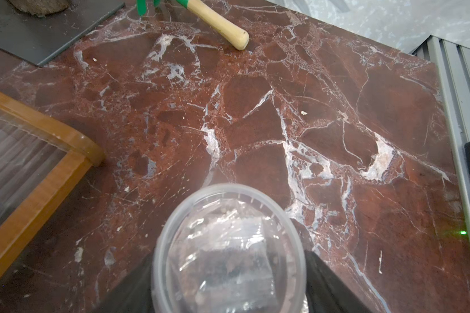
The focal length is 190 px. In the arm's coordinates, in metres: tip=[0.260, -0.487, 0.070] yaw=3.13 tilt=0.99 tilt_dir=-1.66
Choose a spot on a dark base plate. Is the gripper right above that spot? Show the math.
Dark base plate: at (33, 38)
Where the gripper would land: (230, 261)
Offset right in the image ≈ -0.224 m
Offset up in the image ≈ 0.215 m
Image right, in the arm's axes = (cos(yaw), sin(yaw)) = (cos(3.13), sin(3.13)) = (-1.000, 0.012)
Image up, in the arm's axes = (-sin(yaw), cos(yaw)) = (-0.012, -1.000)
Move = offset right × image right + offset up × image up = -0.224 × (-1.000, 0.012) + 0.215 × (-0.012, -1.000) = (0.221, -0.218) m
Goal = tip + move = (0.260, -0.487) + (0.221, -0.218) = (0.481, -0.705) m
Length of the move = √(0.221² + (-0.218)²) = 0.310 m
Lined up (within 0.02 m)? 0.310 ≥ 0.02, so no
